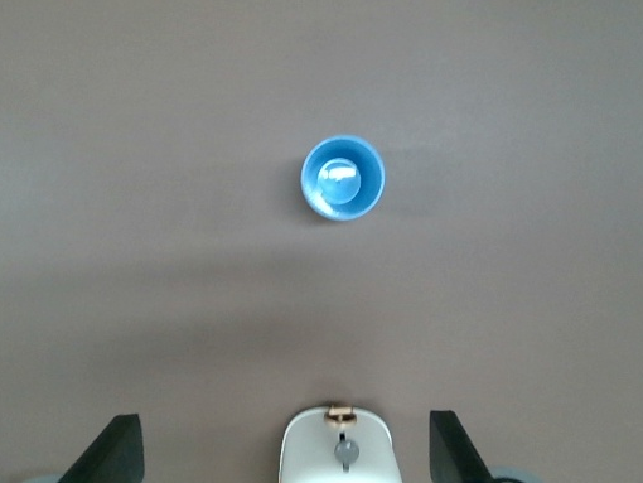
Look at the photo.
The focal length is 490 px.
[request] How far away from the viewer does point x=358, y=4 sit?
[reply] 57.5 cm
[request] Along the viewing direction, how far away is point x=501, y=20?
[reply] 57.8 cm
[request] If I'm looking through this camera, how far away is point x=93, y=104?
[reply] 58.6 cm
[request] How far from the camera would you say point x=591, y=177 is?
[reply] 59.6 cm
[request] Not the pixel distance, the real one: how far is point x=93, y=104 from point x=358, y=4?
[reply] 33.9 cm
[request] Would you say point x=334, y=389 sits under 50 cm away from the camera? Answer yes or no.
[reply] No
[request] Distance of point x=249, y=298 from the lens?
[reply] 61.1 cm
